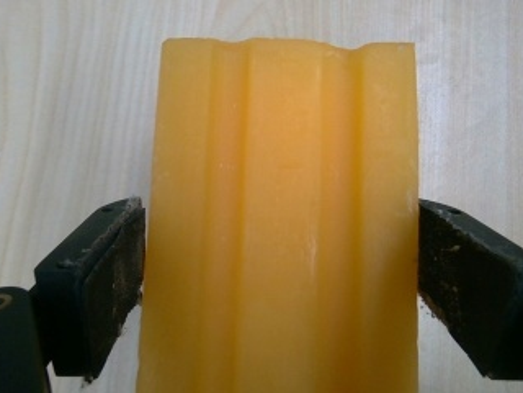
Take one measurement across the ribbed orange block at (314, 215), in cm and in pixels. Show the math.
True size ≈ 6.0 cm
Edges: (149, 215), (417, 215)
Size in pixels = 417 − 149 = 268 px
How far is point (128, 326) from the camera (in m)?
0.176
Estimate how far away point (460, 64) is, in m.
0.182
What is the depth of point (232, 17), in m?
0.190
